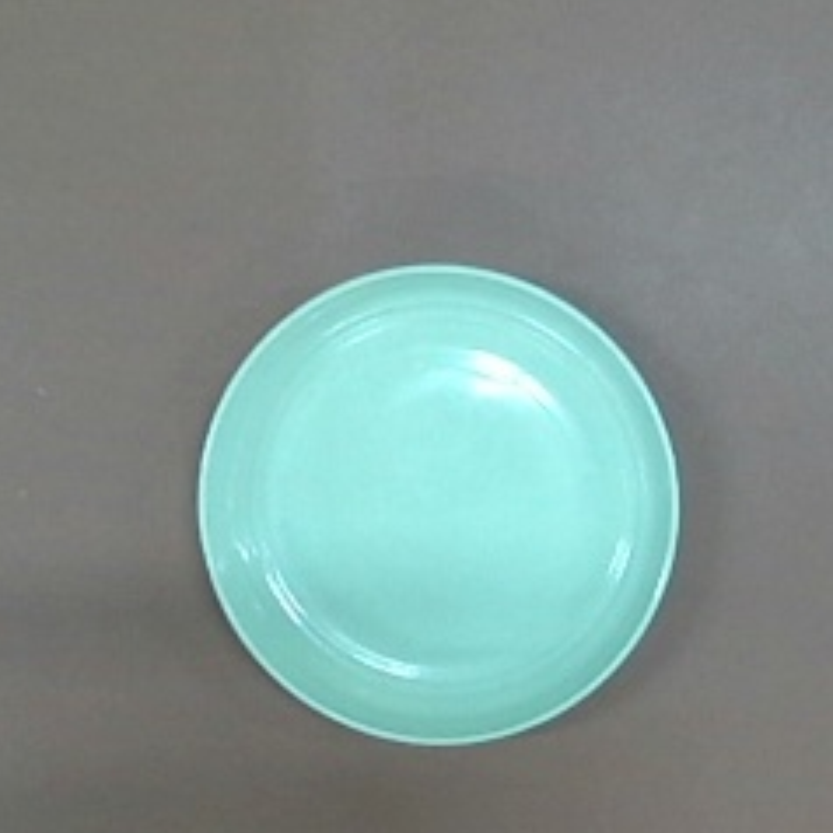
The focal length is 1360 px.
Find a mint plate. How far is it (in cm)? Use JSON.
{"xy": [435, 505], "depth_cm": 58.1}
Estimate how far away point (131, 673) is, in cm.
60.1
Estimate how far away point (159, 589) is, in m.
0.594
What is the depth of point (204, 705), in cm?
60.2
